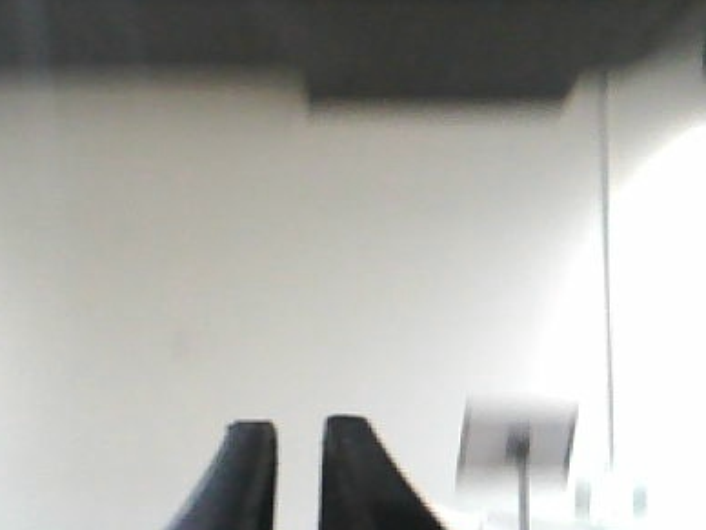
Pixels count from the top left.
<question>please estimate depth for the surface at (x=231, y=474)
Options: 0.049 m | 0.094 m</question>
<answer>0.094 m</answer>
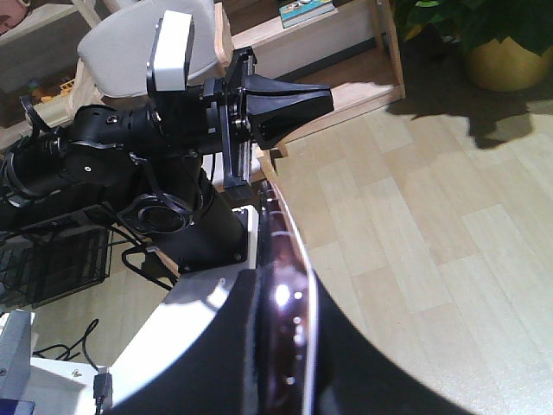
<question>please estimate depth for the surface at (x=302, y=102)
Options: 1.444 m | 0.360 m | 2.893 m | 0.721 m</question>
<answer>0.360 m</answer>
